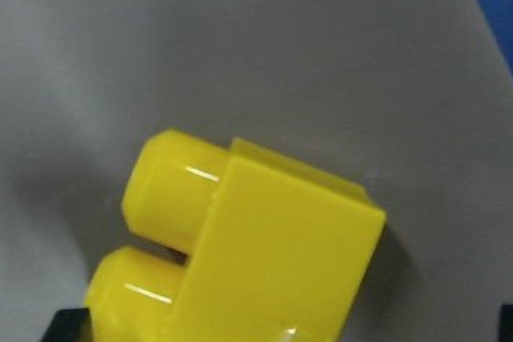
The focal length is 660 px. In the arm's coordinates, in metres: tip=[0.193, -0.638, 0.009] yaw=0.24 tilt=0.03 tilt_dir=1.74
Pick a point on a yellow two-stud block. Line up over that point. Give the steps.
Yellow two-stud block: pixel (229, 332)
Spot straight below the gripper: (298, 315)
Gap right in the image: about -0.015 m
Gap up in the image: about 0.005 m (measured parallel to the ground, though from here the point appears below the landing spot)
Image right, in the arm's axes = (cos(yaw), sin(yaw)) = (cos(0.24), sin(0.24)) = (0.971, 0.238)
Image up, in the arm's axes = (-sin(yaw), cos(yaw)) = (-0.238, 0.971)
Move = gap right * image right + gap up * image up = -0.015 * (0.971, 0.238) + 0.005 * (-0.238, 0.971) = (-0.016, 0.001) m
Goal = tip + move = (0.193, -0.638) + (-0.016, 0.001) = (0.177, -0.637) m
Length of the move = sqrt((-0.016)^2 + 0.001^2) = 0.016 m
Already lined up (within 0.02 m)? 0.016 < 0.02, so yes
